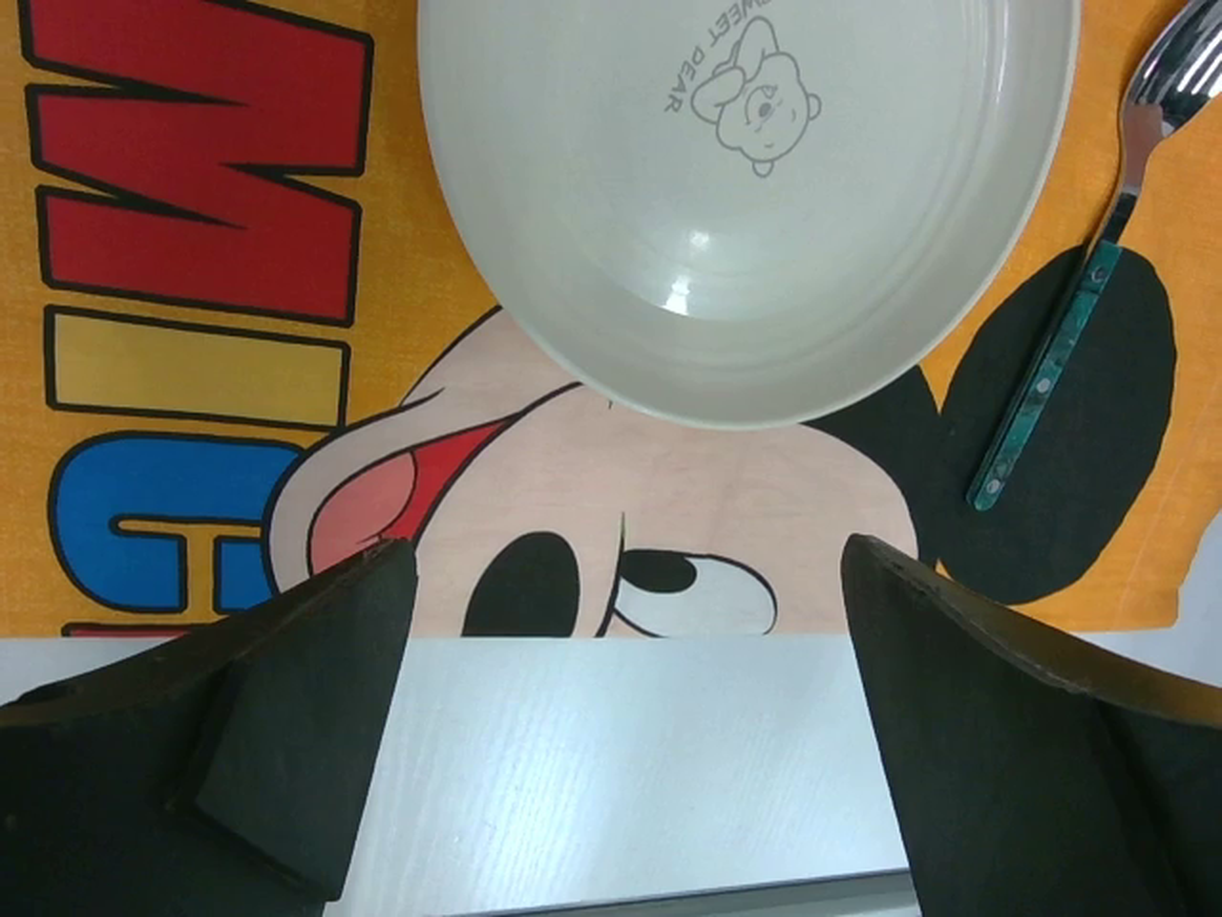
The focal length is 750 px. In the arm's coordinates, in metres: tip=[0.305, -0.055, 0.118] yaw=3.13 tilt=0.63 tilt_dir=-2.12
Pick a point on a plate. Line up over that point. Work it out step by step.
Plate: at (739, 205)
Spot straight below the gripper: (517, 420)
Error right in the picture ≈ 0.072 m
Error up in the picture ≈ 0.065 m
Picture right, in the arm's axes = (cos(yaw), sin(yaw)) = (cos(3.13), sin(3.13)) = (-1.000, 0.012)
Picture up, in the arm's axes = (-sin(yaw), cos(yaw)) = (-0.012, -1.000)
Move = error right × picture right + error up × picture up = 0.072 × (-1.000, 0.012) + 0.065 × (-0.012, -1.000) = (-0.073, -0.064) m
New position = tip + move = (0.305, -0.055) + (-0.073, -0.064) = (0.232, -0.119) m
Distance to move = √((-0.073)² + (-0.064)²) = 0.097 m
Lined up to begin with (within 0.02 m)? 0.097 ≥ 0.02, so no
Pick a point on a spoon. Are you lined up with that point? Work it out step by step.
Spoon: at (1177, 77)
Spot straight below the gripper: (517, 420)
Error right in the picture ≈ 0.238 m
Error up in the picture ≈ 0.106 m
Picture right, in the arm's axes = (cos(yaw), sin(yaw)) = (cos(3.13), sin(3.13)) = (-1.000, 0.012)
Picture up, in the arm's axes = (-sin(yaw), cos(yaw)) = (-0.012, -1.000)
Move = error right × picture right + error up × picture up = 0.238 × (-1.000, 0.012) + 0.106 × (-0.012, -1.000) = (-0.239, -0.103) m
New position = tip + move = (0.305, -0.055) + (-0.239, -0.103) = (0.066, -0.158) m
Distance to move = √((-0.239)² + (-0.103)²) = 0.260 m
Lined up (within 0.02 m)? 0.260 ≥ 0.02, so no
